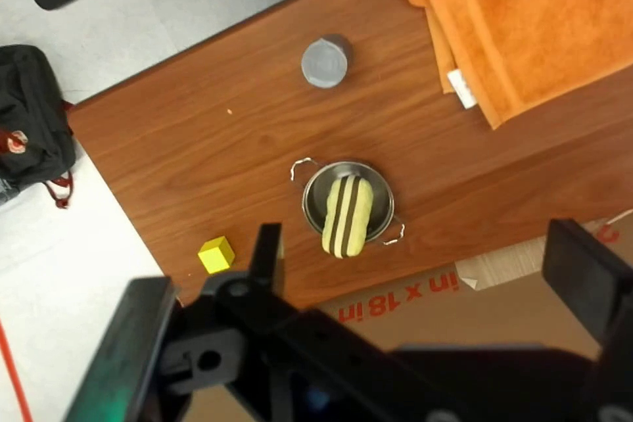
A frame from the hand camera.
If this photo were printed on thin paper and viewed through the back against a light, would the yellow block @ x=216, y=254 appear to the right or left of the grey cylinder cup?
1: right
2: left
1
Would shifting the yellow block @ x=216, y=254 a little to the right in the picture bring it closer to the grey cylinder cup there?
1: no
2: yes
2
